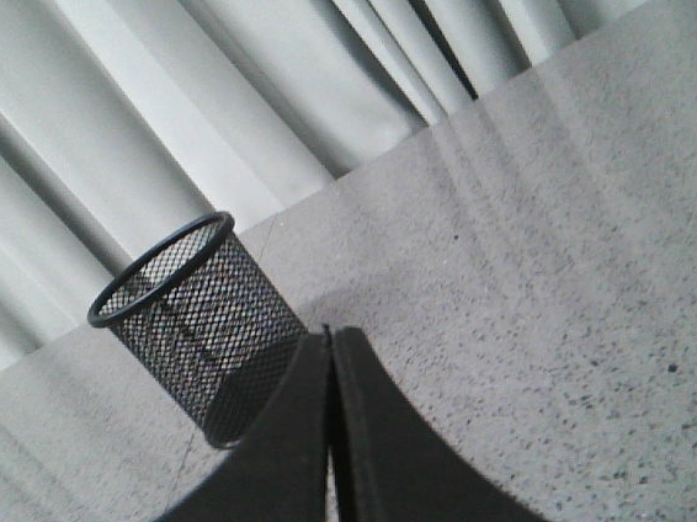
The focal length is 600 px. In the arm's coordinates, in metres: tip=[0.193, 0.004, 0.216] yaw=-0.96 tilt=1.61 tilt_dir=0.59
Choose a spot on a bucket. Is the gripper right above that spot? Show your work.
Bucket: pixel (193, 318)
Where the gripper would land: below the image
Offset right in the image: about -0.092 m
Offset up in the image: about 0.155 m
Image right, in the arm's axes = (cos(yaw), sin(yaw)) = (cos(-0.96), sin(-0.96)) = (0.574, -0.819)
Image up, in the arm's axes = (-sin(yaw), cos(yaw)) = (0.819, 0.574)
Move = offset right * image right + offset up * image up = -0.092 * (0.574, -0.819) + 0.155 * (0.819, 0.574) = (0.074, 0.164) m
New position = tip + move = (0.193, 0.004) + (0.074, 0.164) = (0.267, 0.168) m
Distance to move = sqrt(0.074^2 + 0.164^2) = 0.180 m
Lined up (within 0.02 m)? 0.180 >= 0.02, so no
